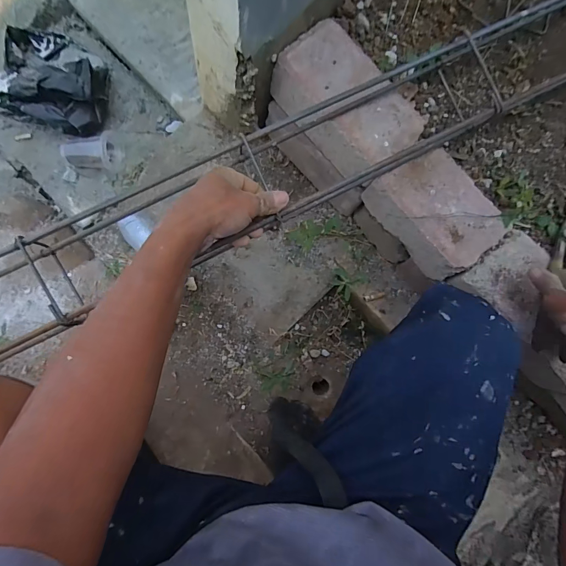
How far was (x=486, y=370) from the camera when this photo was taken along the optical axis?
34.3 centimetres

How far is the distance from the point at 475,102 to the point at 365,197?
0.660 ft

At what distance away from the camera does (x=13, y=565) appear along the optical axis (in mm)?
185

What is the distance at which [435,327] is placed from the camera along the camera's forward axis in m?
0.358

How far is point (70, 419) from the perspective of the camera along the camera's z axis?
229 mm

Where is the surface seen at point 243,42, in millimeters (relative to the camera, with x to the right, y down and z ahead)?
(-45, -270, 402)

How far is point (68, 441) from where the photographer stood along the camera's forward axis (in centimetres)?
22.4

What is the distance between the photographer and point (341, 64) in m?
0.479

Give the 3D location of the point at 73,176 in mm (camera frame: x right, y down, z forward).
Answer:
(-397, -202, 680)

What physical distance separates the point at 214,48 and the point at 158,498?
1.718 ft

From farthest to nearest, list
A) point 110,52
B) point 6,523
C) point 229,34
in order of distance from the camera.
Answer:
1. point 110,52
2. point 229,34
3. point 6,523

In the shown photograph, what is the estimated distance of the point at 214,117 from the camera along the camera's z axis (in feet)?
2.066

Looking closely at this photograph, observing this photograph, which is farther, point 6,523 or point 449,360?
point 449,360

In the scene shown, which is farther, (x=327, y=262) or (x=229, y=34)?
(x=327, y=262)

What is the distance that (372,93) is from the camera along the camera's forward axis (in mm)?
475

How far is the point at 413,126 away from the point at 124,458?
49.6 cm

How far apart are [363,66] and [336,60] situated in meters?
0.037

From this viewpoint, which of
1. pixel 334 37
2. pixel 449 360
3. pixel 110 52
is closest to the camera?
pixel 449 360

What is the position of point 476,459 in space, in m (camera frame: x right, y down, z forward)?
(0.186, 0.169, 0.344)

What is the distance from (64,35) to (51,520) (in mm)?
837

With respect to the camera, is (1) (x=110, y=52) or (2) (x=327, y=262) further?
(1) (x=110, y=52)

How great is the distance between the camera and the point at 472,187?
482mm

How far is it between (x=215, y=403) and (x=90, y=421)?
1.371 ft
